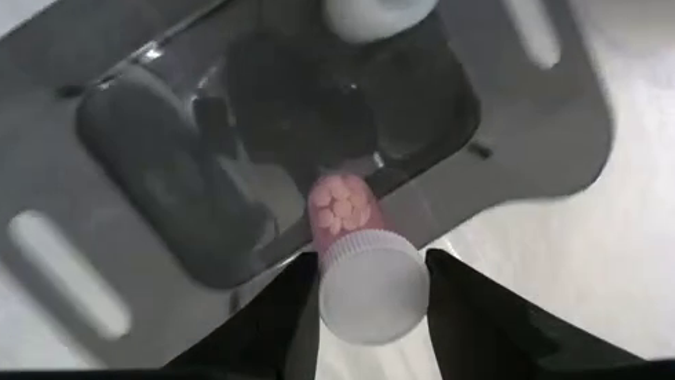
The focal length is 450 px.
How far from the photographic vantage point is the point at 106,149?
0.209 m

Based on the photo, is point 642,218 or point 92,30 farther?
point 642,218

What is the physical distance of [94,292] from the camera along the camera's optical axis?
0.226 m

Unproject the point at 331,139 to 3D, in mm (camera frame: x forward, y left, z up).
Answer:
(217, 3, 24)

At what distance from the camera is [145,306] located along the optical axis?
0.755 ft

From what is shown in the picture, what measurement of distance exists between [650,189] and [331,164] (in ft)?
0.586

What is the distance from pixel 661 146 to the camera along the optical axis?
0.241 metres

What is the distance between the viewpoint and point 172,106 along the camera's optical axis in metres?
0.207

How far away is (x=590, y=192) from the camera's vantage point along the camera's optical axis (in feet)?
0.796

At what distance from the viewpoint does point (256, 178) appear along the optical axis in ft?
0.716

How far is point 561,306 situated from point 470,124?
125mm

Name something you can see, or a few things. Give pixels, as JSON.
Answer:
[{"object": "grey bin", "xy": [561, 117]}]

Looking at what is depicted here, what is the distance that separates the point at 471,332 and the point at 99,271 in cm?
20.2

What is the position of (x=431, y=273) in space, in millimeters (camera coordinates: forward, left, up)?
(103, -22, -19)

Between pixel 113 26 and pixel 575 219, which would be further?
pixel 575 219

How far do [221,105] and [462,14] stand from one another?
12.0 centimetres

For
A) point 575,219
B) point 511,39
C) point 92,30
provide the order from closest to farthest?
1. point 92,30
2. point 511,39
3. point 575,219

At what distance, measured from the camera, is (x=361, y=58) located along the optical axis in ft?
0.688
